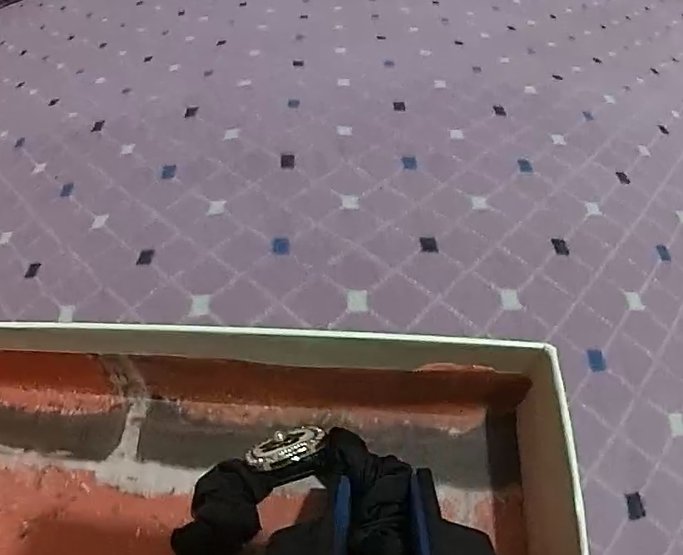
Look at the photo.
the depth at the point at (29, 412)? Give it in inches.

Depth: 5.8 inches.

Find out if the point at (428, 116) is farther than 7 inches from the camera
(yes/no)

Yes

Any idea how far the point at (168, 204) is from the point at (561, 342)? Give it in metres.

I'd say 0.164 metres.

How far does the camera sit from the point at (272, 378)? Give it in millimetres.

That's 138 millimetres.

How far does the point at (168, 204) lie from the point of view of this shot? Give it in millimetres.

About 210 millimetres.

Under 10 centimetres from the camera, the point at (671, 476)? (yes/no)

No

